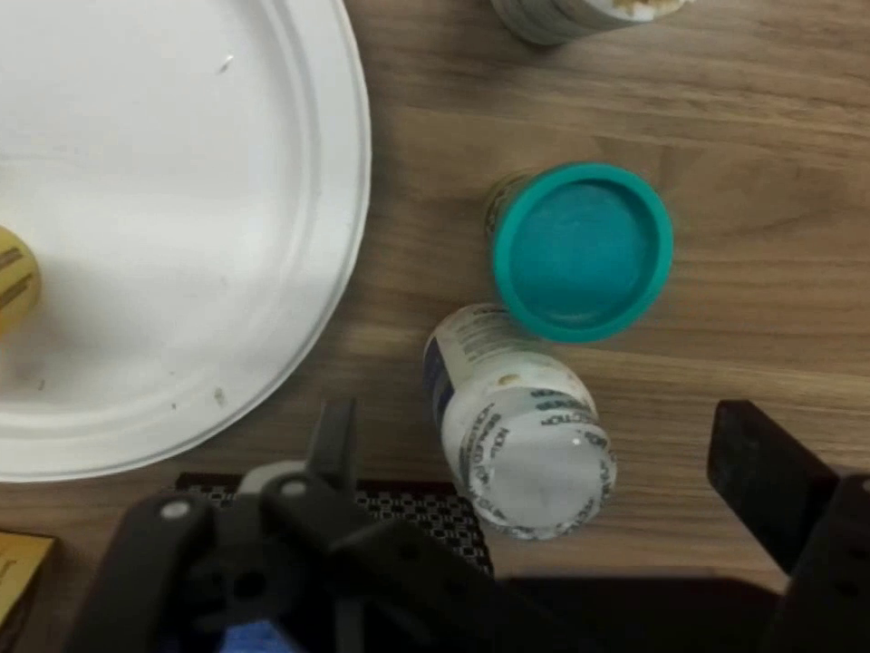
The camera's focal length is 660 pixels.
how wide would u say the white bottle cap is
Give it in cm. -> roughly 4.0 cm
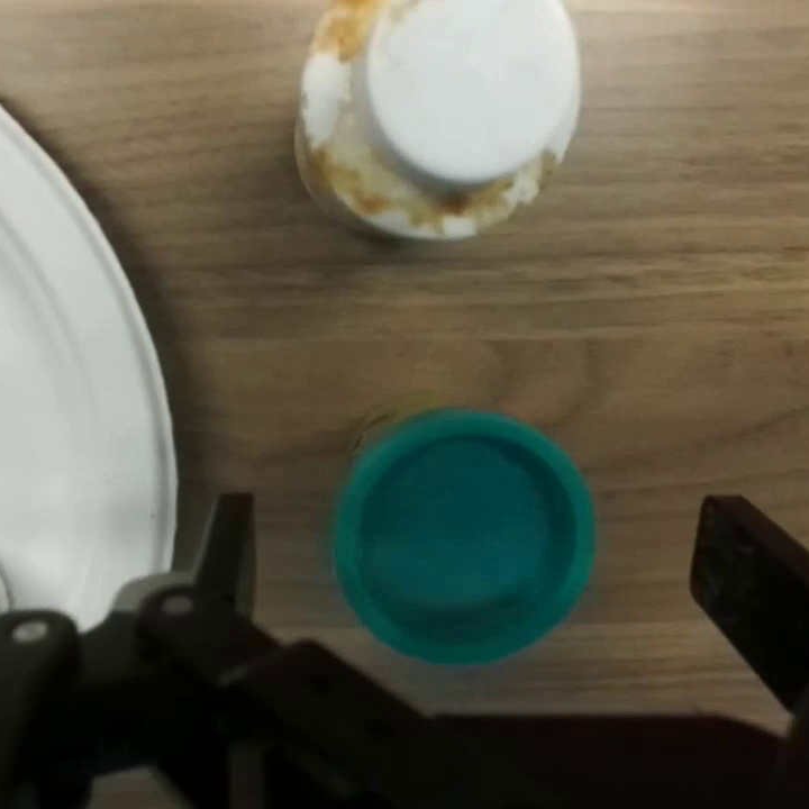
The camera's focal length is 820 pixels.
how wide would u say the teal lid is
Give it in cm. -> roughly 5.1 cm
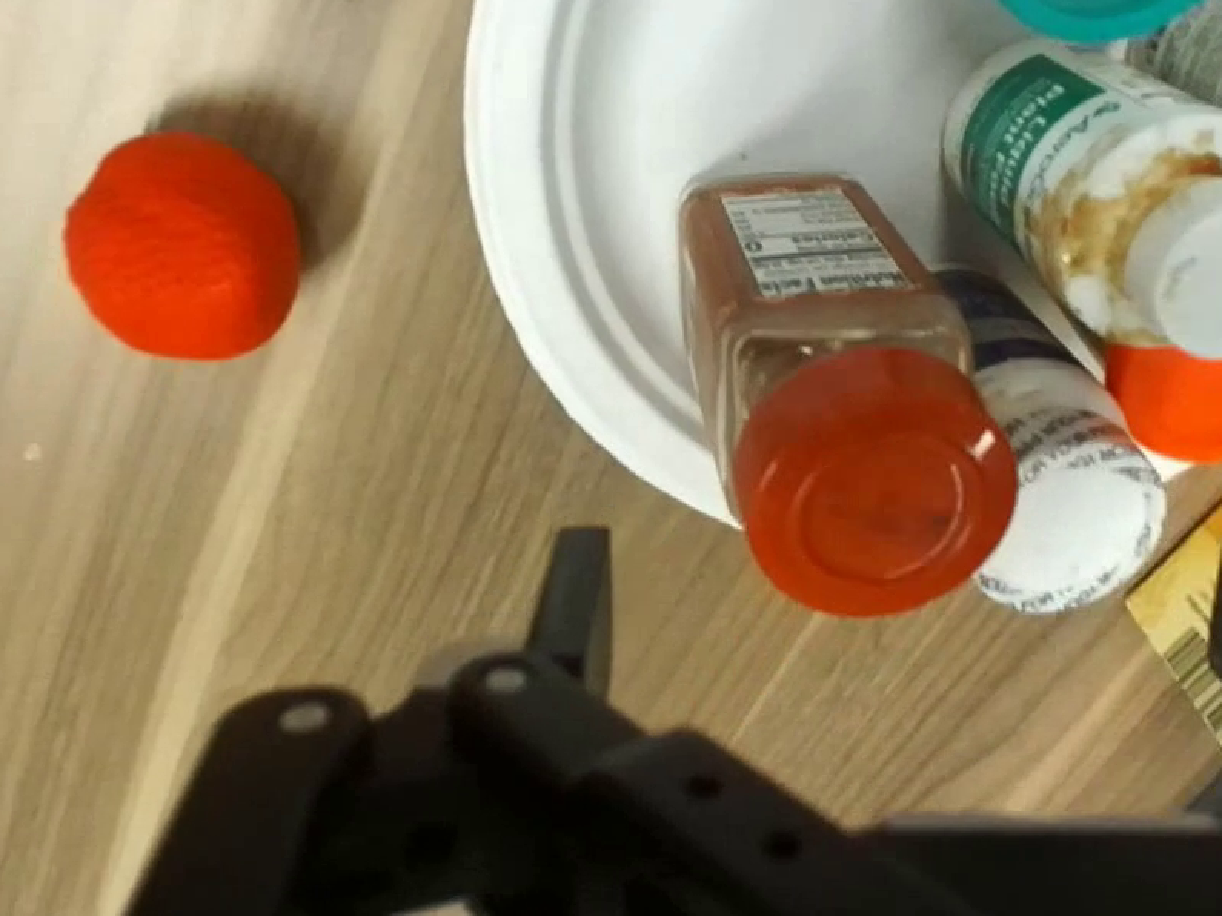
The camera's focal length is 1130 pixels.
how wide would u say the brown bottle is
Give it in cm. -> roughly 4.7 cm
